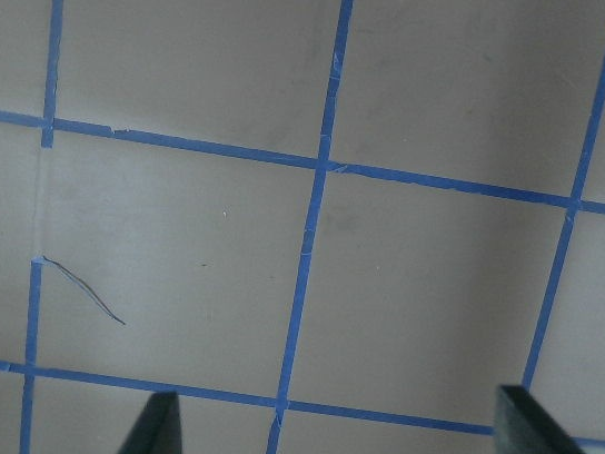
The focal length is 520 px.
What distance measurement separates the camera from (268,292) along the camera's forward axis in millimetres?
489

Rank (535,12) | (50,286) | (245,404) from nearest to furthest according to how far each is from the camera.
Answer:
(535,12), (50,286), (245,404)

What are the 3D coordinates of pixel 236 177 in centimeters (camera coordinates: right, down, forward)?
(-6.0, -4.5, 46.5)

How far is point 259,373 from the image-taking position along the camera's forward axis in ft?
1.66

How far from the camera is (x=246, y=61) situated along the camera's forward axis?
444 millimetres

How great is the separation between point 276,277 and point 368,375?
13.4cm

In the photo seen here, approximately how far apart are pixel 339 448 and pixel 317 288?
0.560ft

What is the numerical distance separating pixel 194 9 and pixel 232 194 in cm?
16.1

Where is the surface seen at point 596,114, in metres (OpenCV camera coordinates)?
(0.263, -0.101, 0.463)

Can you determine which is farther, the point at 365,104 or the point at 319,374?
the point at 319,374

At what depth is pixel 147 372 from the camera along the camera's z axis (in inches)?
19.79

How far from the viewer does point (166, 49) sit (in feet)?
1.44

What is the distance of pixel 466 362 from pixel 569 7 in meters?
0.34

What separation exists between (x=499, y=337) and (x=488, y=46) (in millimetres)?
272

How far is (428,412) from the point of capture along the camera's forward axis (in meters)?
0.52

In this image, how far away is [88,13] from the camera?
431 millimetres

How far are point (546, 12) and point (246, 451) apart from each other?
496 millimetres

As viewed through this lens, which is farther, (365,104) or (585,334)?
(585,334)

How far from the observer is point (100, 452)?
520 mm

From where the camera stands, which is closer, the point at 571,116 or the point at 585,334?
the point at 571,116

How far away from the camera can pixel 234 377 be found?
0.51 meters

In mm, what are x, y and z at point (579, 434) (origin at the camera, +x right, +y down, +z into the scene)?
(282, 211, 532)

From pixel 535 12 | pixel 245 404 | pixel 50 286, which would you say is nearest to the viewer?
pixel 535 12
